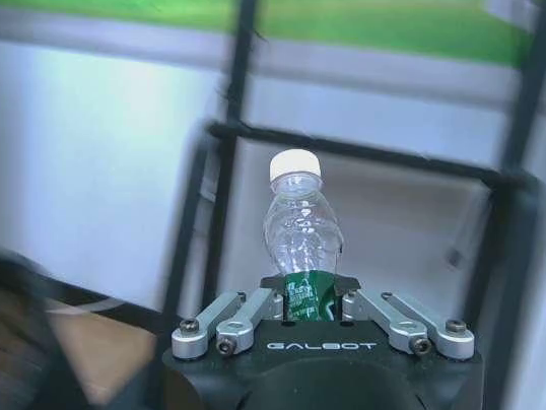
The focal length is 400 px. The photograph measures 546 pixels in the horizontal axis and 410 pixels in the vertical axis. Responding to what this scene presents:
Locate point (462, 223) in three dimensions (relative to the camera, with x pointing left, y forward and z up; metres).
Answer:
(-0.394, 0.812, -0.039)

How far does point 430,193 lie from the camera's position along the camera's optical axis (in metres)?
0.818

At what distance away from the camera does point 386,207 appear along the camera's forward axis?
85.0 cm

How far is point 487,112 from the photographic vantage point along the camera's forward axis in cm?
76.3

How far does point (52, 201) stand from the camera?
111.4cm

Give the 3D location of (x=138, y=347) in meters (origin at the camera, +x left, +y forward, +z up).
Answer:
(0.333, 1.005, -0.354)

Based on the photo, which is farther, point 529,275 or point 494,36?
point 494,36

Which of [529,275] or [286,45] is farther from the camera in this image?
[286,45]

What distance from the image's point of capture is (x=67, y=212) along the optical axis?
1105mm

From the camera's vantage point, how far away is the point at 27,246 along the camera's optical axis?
1.167m

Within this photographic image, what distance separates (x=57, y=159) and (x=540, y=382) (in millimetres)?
1201

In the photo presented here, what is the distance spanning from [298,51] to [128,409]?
2.505 feet

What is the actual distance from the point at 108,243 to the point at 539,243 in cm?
98.1

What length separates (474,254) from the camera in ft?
2.336

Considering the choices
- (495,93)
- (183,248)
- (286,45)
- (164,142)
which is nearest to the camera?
(183,248)

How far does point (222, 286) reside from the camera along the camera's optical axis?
0.996 m

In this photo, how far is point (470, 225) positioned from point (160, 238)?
733 mm

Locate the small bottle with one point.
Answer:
(301, 225)
